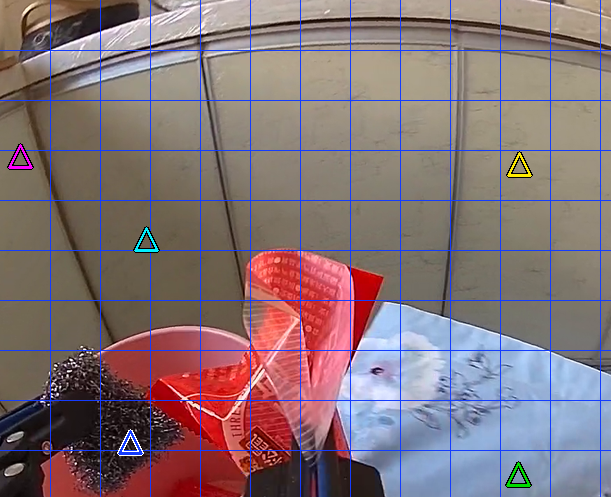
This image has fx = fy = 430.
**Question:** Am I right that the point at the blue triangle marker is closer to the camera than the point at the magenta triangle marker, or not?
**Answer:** yes

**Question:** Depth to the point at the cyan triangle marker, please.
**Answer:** 82.4cm

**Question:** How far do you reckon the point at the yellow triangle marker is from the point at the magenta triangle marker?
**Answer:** 89.0cm

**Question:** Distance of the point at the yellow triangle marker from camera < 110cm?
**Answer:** yes

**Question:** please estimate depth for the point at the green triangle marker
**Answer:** 23.4cm

